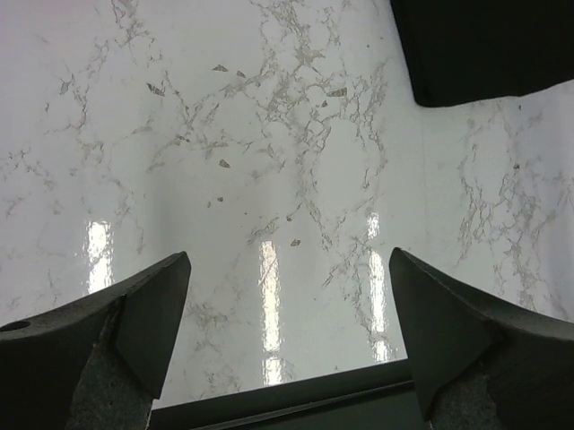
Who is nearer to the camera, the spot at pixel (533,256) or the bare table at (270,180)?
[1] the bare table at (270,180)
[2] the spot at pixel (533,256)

[1] the bare table at (270,180)

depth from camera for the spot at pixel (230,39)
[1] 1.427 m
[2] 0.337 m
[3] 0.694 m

[2] 0.337 m

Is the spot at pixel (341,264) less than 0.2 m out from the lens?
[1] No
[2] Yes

[1] No

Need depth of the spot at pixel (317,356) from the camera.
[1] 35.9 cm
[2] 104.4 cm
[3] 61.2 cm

[1] 35.9 cm

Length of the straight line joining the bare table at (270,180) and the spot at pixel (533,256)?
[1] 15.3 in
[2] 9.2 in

[1] 15.3 in

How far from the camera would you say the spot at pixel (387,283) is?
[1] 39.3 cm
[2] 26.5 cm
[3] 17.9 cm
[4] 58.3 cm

[1] 39.3 cm

